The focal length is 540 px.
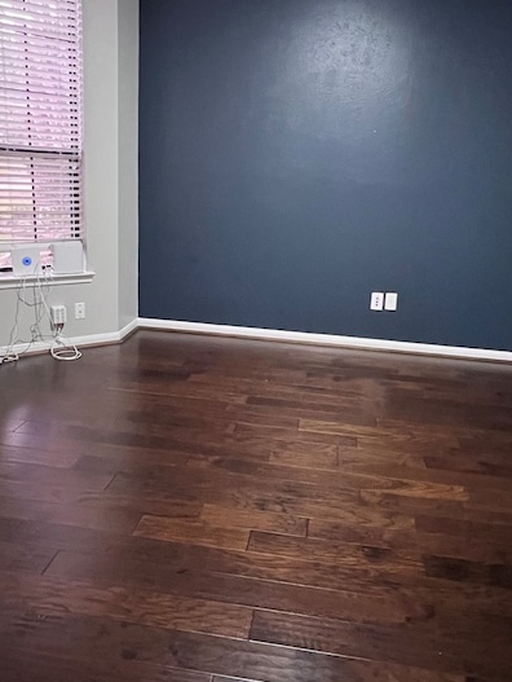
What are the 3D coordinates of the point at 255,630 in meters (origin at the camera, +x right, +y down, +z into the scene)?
(0.00, 0.78, 1.51)

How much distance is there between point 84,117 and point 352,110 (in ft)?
5.65

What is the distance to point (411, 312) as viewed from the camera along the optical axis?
3839 mm

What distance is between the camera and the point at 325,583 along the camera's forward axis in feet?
5.56

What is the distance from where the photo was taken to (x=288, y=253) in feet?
12.6

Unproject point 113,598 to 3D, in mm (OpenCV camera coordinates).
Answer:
(-410, 736, 1600)

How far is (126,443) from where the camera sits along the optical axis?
8.10 feet

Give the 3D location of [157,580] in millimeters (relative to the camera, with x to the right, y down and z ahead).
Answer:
(-297, 717, 1673)

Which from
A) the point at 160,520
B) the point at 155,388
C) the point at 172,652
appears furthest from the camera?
the point at 155,388

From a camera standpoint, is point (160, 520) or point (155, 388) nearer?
point (160, 520)

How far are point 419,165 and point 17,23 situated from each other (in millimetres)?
2573

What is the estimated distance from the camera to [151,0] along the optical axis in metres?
3.52

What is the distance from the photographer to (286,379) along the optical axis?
329 centimetres

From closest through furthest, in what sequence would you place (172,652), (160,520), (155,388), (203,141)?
(172,652), (160,520), (155,388), (203,141)

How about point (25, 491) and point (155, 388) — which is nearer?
point (25, 491)

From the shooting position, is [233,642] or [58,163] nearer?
[233,642]

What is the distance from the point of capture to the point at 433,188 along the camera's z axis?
11.8 ft

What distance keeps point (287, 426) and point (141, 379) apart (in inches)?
38.5

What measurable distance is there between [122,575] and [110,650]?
270 millimetres

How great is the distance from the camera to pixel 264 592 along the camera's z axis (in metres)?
1.65

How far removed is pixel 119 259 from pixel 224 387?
1246mm

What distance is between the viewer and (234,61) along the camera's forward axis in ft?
11.7

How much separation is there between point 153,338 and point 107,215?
0.92m
